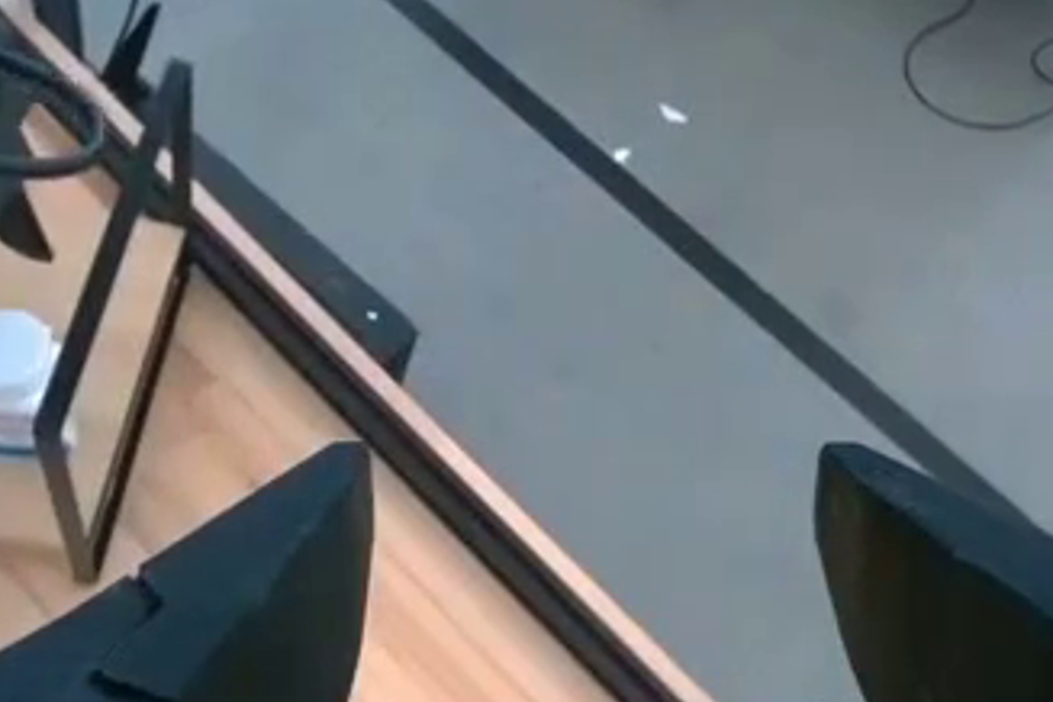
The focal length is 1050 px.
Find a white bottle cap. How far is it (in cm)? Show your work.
Location: (4, 339)
Endpoints: (4, 310), (4, 397)
Size in pixels = 397 − 310 = 87 px
Real size ≈ 3.9 cm
Depth = focal length × real size / size in pixels = 1050 × 3.9 / 87 = 47.1 cm
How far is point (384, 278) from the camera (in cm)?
171.7
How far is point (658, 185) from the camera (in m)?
1.978
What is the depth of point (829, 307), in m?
1.911
